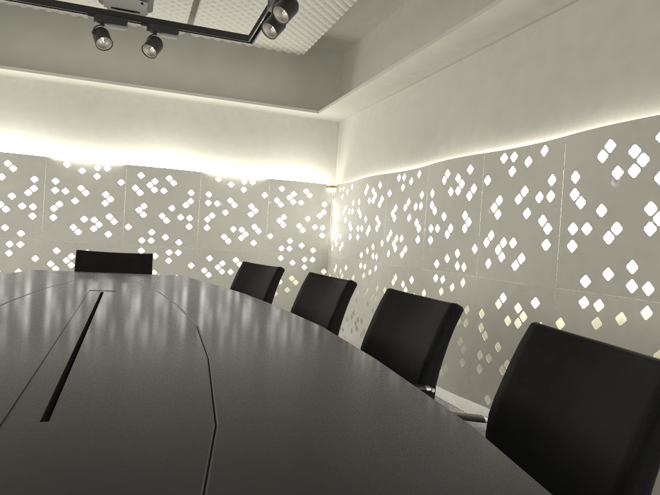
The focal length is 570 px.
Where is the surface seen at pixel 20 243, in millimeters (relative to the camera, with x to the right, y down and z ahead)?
(-2462, -28, 4553)

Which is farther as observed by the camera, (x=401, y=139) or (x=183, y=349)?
(x=401, y=139)

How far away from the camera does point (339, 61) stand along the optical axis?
538cm

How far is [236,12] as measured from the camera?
4108 millimetres

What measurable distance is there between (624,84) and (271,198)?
328 centimetres

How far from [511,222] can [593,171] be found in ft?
1.78

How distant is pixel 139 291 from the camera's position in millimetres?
2212

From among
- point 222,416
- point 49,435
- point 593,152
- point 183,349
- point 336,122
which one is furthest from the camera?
point 336,122

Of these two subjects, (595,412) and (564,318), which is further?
(564,318)

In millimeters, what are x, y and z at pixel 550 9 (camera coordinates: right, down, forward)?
(1009, -1092, 2620)

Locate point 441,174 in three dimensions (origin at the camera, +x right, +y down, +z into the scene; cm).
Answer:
(66, -43, 339)

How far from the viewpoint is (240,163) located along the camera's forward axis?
5.11 meters

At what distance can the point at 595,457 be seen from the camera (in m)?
0.87

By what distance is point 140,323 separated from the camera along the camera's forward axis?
145 cm

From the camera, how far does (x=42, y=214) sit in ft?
14.7

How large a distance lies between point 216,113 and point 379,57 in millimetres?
1504

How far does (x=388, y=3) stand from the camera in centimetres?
421

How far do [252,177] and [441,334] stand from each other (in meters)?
3.77

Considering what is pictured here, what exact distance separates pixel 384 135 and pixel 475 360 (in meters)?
2.06

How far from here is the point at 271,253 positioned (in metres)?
5.09

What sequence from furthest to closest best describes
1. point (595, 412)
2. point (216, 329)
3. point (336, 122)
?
1. point (336, 122)
2. point (216, 329)
3. point (595, 412)

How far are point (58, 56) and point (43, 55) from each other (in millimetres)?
112

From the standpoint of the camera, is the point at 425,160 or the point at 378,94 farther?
the point at 378,94
